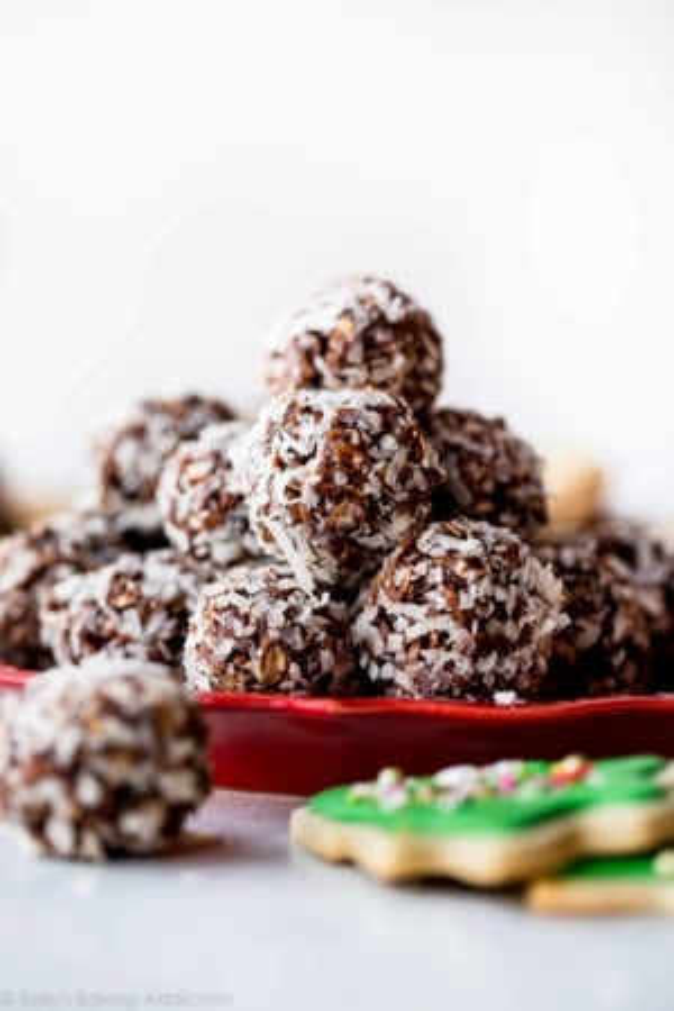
The depth of the chocolate energy ball at column 459, row 616 is 46.8 centimeters.
When point column 580, row 661 and point column 616, row 776 are compared by camera distance, the farther is point column 580, row 661.
Point column 315, row 724 lies at roughly 46.0 centimeters from the camera.
The chocolate energy ball at column 459, row 616 and point column 580, row 661 are 5.3 centimeters apart.
In the real scene, point column 616, row 776 and point column 223, row 663 are separated by 8.7 centimeters, point to point.
The camera is separated from point column 223, row 663 by 47.7 centimeters.
